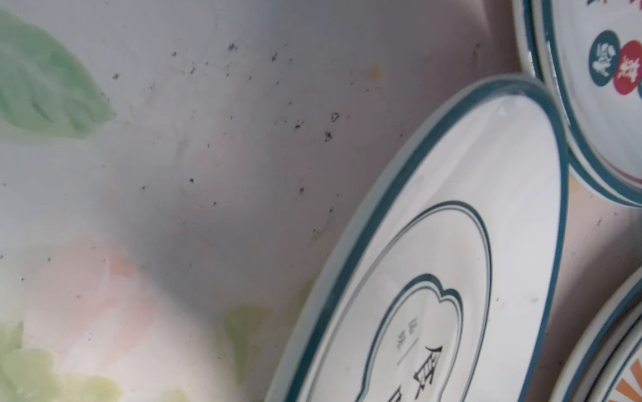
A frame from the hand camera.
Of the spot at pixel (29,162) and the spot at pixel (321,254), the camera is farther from the spot at pixel (321,254).
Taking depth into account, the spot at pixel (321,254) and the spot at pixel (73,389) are 10 centimeters apart.
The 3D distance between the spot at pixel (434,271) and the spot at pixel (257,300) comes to 6 centimeters.
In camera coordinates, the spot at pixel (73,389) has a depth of 11 centimeters.
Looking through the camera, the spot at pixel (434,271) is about 14 centimeters away.
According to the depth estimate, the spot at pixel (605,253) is 23 centimeters from the camera.
